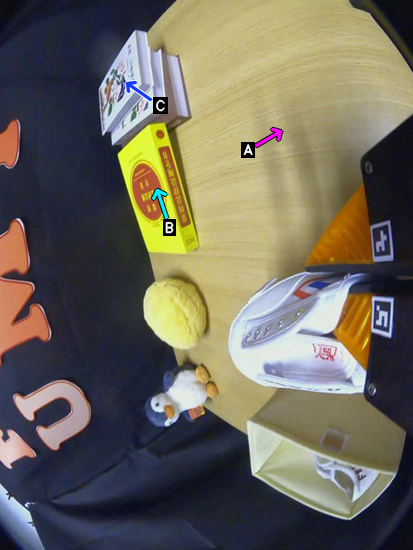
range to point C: 34.2 cm
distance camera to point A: 27.4 cm
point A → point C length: 35.1 cm
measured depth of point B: 44.9 cm
